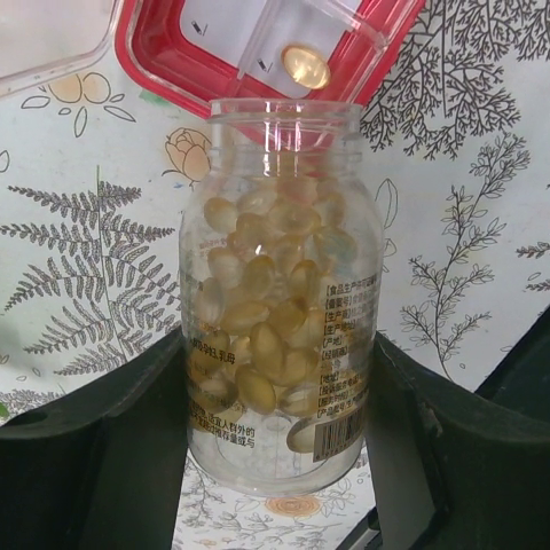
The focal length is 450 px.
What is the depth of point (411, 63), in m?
0.13
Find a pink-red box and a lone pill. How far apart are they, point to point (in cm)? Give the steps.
Pink-red box: at (159, 63), depth ≈ 11.9 cm
Lone pill: at (305, 65), depth ≈ 12.7 cm
Offset in the image plane ≈ 3.9 cm
Depth offset = 12.7 - 11.9 = 0.8 cm
Straight-line distance = sqrt(offset in the image plane^2 + depth offset^2) = sqrt(3.9^2 + 0.8^2) = 4.0 cm
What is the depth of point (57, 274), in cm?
18.9
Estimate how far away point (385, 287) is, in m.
0.18
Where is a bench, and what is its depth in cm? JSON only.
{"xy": [520, 149], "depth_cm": 14.5}
